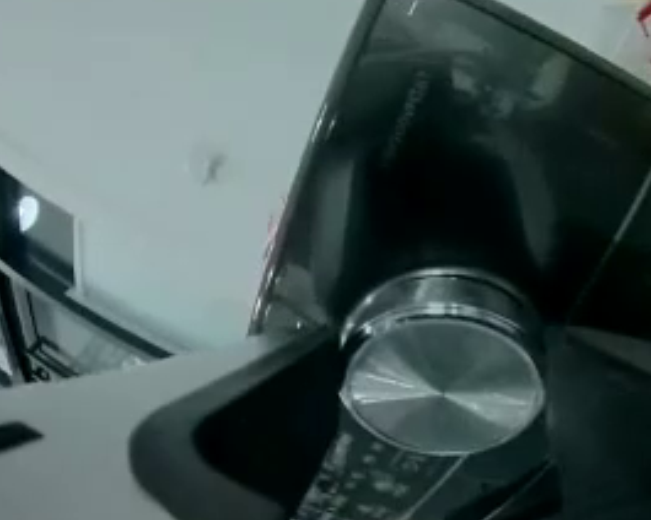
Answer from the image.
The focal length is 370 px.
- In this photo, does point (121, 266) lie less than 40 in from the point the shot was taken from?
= No
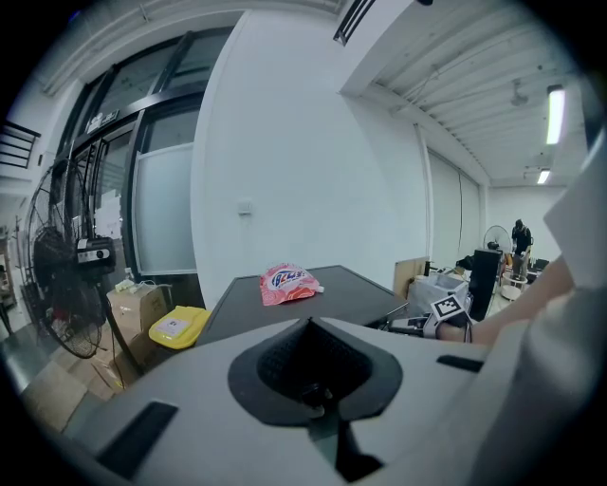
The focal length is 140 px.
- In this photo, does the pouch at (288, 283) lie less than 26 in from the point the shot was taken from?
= Yes
